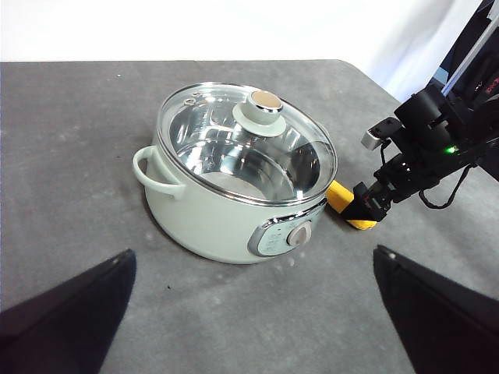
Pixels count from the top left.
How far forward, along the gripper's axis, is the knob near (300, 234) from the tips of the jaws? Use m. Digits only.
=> 0.267
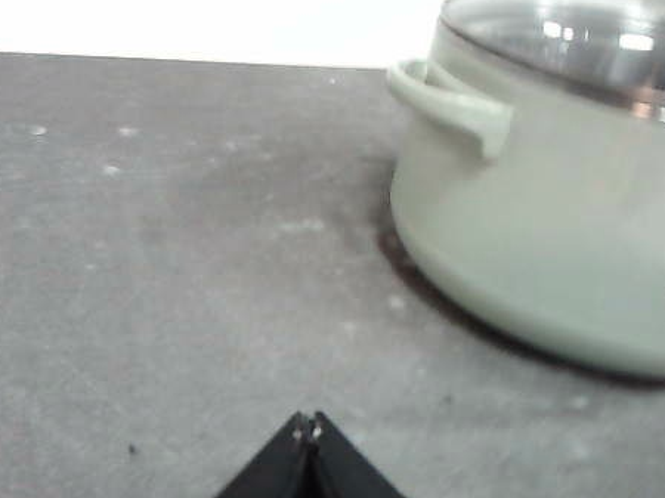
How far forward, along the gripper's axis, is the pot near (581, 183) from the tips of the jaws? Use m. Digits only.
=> 0.171
